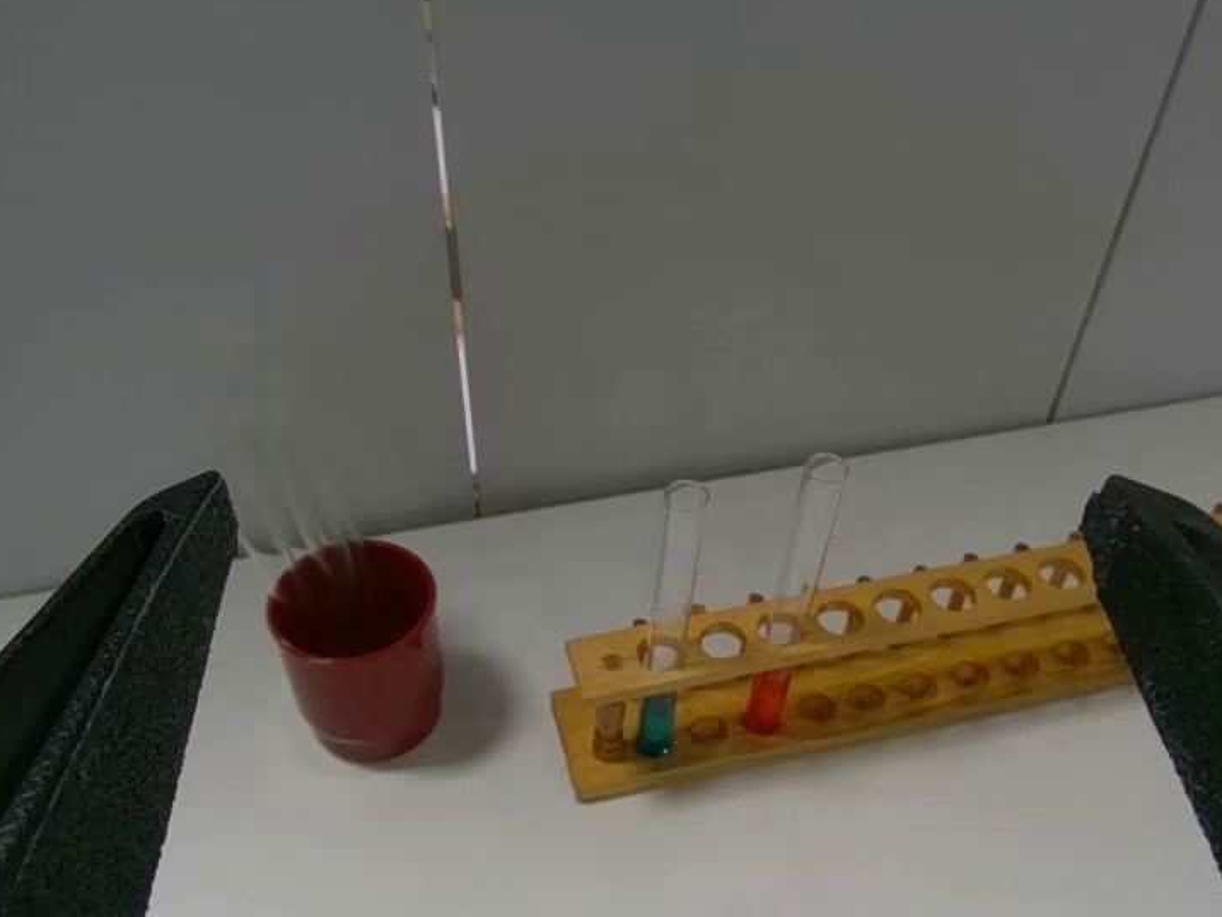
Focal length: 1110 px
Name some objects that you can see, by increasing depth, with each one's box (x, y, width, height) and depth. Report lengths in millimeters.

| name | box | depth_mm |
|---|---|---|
| glass test tube | [742, 453, 110, 281] | 450 |
| red cup | [266, 540, 178, 223] | 579 |

